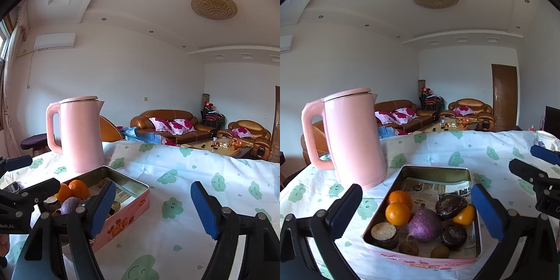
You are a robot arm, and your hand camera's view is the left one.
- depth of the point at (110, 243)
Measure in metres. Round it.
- 0.16 metres
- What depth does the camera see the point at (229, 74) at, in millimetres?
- 3191 millimetres
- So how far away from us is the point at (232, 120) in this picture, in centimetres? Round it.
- 339 centimetres
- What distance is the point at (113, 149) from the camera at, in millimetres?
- 482 millimetres
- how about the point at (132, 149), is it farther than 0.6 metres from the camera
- no
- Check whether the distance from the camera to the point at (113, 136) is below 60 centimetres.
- no
